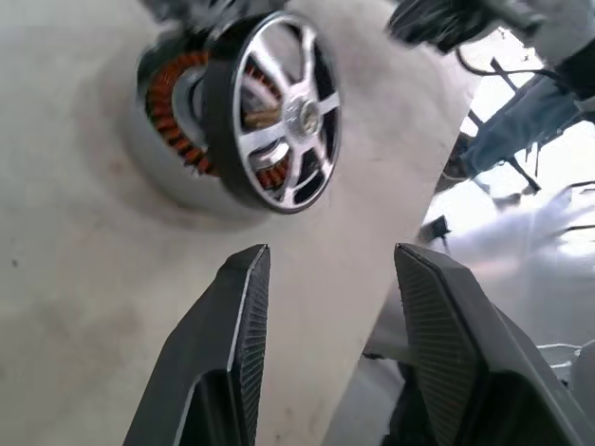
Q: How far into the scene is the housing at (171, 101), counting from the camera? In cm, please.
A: 16.6
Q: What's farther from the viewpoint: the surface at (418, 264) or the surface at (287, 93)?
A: surface at (287, 93)
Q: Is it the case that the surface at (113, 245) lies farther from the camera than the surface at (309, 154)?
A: no
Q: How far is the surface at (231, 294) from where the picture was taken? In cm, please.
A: 7.5
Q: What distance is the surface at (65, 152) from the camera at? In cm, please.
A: 15.9
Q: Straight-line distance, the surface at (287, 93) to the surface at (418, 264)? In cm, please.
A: 10.7
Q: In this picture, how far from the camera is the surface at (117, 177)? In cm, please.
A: 16.7
